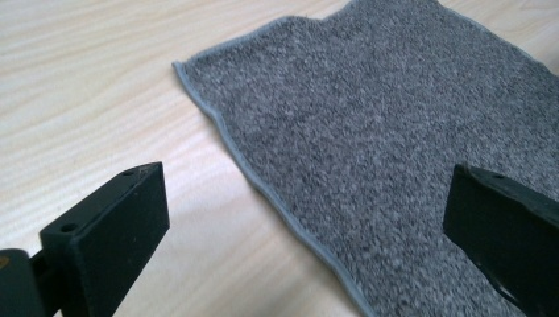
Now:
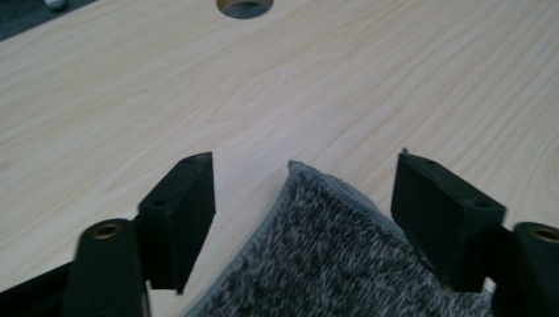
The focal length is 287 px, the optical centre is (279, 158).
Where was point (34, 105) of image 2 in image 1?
out of view
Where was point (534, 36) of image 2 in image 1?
out of view
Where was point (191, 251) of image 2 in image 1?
on the gripper
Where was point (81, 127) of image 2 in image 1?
out of view
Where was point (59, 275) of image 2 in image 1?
on the gripper
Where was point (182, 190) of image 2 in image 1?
on the gripper
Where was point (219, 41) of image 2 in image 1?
out of view
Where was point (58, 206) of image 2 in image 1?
out of view
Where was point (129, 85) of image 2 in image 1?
out of view
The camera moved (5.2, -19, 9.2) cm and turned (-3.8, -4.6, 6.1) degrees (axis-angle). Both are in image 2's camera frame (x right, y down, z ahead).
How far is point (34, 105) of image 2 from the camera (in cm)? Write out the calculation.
Match in image 1: out of view, so can't triangulate
Depth by eye: about 19.6 cm
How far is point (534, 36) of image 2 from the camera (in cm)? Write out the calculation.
Match in image 1: out of view, so can't triangulate
Depth by eye: about 22.9 cm
